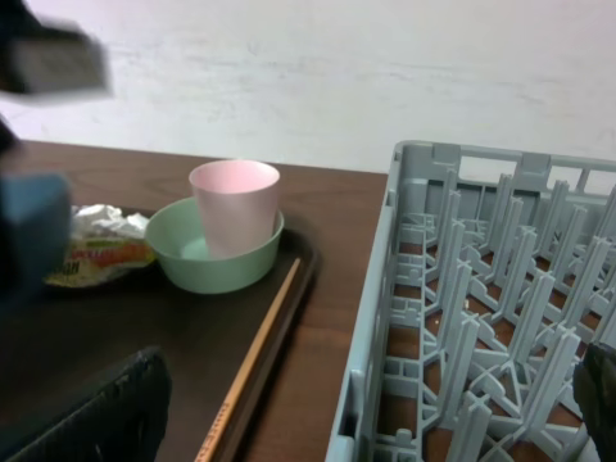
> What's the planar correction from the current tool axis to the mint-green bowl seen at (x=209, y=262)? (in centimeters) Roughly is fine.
12 centimeters to the left and 9 centimeters down
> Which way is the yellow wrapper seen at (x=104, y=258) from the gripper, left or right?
left
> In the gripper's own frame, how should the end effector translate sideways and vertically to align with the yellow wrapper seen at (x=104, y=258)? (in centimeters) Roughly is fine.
23 centimeters to the left and 10 centimeters down
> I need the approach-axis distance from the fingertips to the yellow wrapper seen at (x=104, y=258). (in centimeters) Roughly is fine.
24 centimeters
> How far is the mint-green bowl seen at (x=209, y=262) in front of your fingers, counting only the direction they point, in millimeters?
214 millimeters
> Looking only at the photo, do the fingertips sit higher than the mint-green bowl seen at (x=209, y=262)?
no
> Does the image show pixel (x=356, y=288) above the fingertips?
yes
